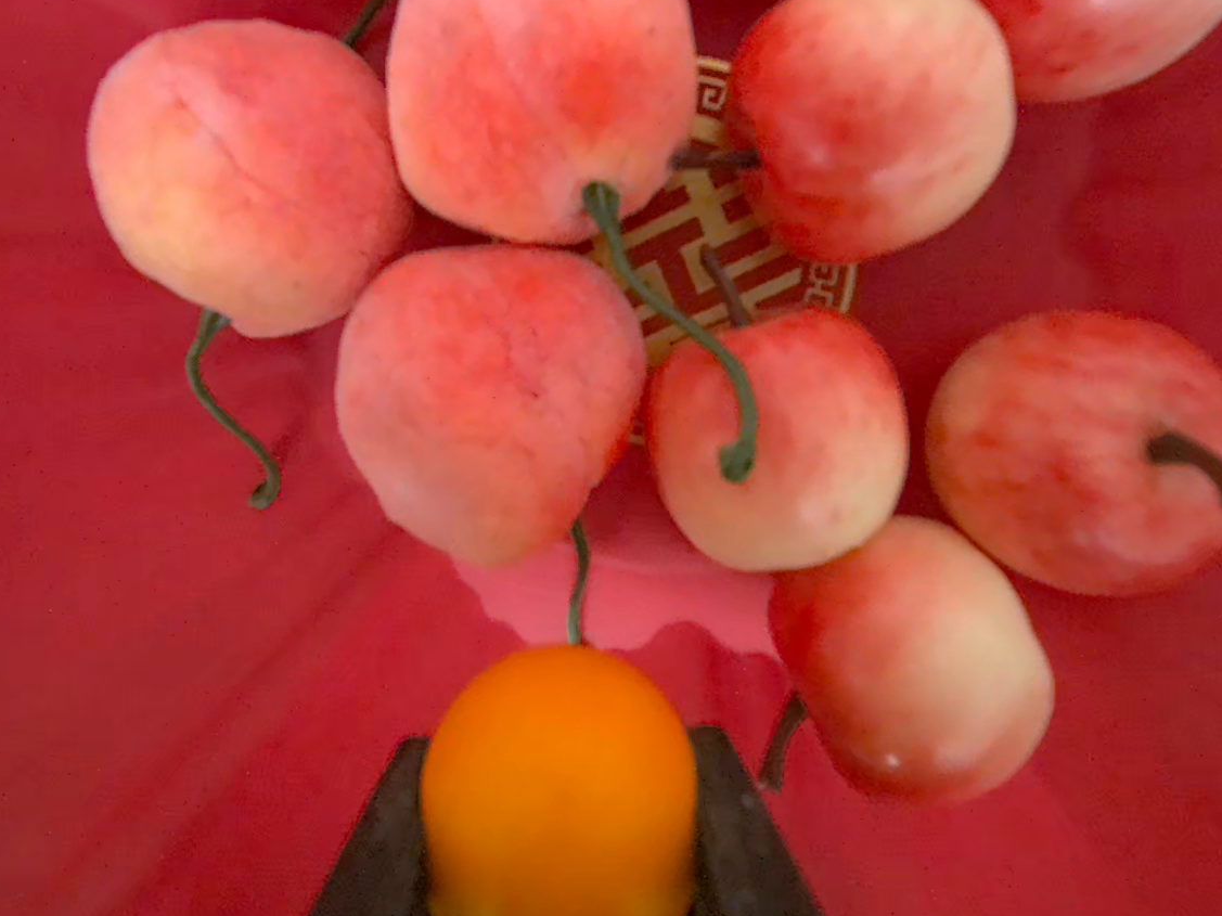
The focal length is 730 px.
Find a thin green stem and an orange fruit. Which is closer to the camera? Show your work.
Thin green stem: pixel (214, 324), depth ≈ 10.5 cm
Orange fruit: pixel (561, 758), depth ≈ 7.5 cm
Depths: 7.5 < 10.5
Answer: orange fruit
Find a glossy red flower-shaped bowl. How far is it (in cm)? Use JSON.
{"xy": [84, 685], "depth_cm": 10.8}
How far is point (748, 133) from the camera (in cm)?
9.5
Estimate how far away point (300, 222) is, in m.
0.091
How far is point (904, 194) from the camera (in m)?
0.087
